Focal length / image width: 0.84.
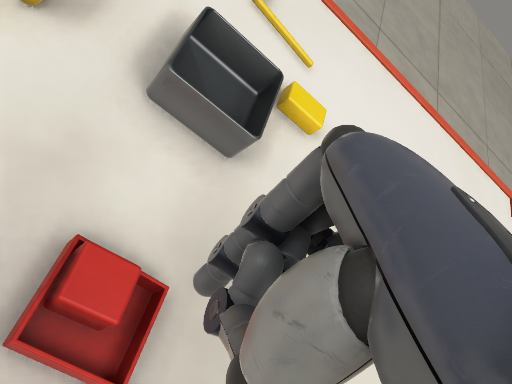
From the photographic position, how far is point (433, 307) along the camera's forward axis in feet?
0.26

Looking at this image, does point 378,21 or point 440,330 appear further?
point 378,21

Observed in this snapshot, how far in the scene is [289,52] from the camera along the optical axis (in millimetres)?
536

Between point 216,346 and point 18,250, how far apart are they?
0.515ft

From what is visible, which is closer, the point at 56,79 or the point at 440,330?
the point at 440,330

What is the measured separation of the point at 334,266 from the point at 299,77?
18.13 inches

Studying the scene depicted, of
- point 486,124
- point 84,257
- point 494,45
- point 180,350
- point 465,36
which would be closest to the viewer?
point 84,257

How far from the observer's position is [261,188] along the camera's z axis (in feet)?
1.39

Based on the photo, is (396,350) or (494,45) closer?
(396,350)

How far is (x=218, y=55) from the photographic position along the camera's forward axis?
1.439ft

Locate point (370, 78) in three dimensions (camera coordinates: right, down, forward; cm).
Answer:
(17.0, -16.9, 64.6)

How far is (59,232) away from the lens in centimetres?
29.1

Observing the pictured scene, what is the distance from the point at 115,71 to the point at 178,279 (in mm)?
181

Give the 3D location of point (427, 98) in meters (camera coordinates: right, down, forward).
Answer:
(1.075, -0.586, 2.725)

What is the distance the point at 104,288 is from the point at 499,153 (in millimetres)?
3504

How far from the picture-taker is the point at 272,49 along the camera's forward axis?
0.52 meters

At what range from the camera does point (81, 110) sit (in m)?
0.33

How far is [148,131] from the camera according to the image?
36.4 centimetres

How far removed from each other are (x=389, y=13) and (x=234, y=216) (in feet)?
9.32

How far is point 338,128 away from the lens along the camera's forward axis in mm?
143

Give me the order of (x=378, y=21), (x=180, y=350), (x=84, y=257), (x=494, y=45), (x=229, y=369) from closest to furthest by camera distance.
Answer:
(x=229, y=369) → (x=84, y=257) → (x=180, y=350) → (x=378, y=21) → (x=494, y=45)

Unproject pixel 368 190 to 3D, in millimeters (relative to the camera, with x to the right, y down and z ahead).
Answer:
(28, 0, 108)

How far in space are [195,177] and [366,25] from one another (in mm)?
2466
